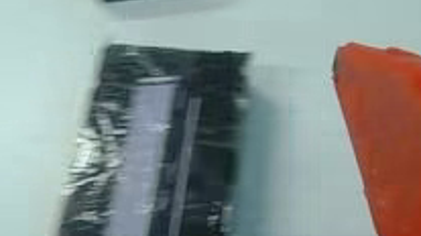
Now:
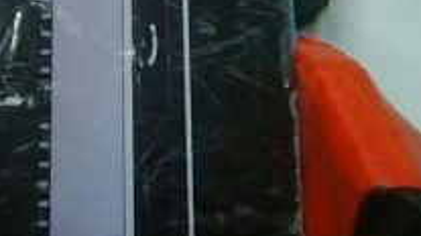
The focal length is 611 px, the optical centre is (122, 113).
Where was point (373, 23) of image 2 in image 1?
out of view
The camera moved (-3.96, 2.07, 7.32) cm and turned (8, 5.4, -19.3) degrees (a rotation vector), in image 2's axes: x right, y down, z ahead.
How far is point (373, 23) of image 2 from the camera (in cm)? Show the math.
In image 1: out of view, so can't triangulate
Depth by eye: about 21.1 cm
